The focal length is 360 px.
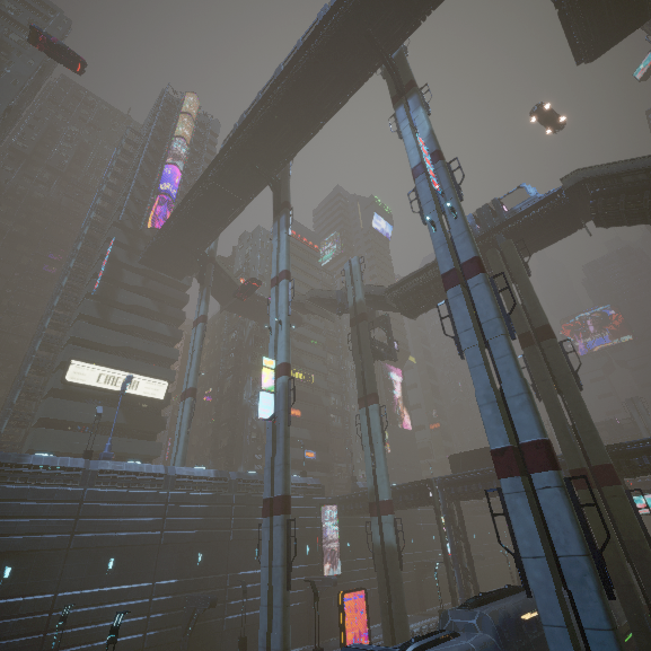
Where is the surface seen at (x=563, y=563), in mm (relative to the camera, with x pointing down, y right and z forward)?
(7742, 7774, 11772)

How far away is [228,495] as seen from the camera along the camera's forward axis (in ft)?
110

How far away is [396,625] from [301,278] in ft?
181

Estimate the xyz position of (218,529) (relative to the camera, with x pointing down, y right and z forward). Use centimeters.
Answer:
(1756, -919, 3182)

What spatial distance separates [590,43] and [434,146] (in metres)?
20.1

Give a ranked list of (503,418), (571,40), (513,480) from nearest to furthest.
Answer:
(513,480) < (503,418) < (571,40)

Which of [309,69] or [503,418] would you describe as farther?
[309,69]

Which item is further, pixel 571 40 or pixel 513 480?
pixel 571 40

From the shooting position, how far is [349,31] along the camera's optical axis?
2762 cm

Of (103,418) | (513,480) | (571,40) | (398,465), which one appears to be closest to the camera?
(513,480)

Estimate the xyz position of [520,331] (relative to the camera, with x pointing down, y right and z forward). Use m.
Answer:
(0.37, 13.99, 25.49)

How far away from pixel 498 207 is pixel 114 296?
146 ft

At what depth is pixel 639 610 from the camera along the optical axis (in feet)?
56.7

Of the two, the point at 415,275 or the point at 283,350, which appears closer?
the point at 283,350

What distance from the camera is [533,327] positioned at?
25401mm

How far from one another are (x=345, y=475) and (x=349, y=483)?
3791 millimetres

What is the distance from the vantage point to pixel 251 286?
146ft

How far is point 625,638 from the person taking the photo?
71.3ft

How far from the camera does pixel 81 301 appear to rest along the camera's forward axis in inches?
1774

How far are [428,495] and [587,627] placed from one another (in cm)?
2468

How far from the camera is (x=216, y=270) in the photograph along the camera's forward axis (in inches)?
1987

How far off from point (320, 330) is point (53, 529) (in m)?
49.1

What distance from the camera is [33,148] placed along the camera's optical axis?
73.8 m
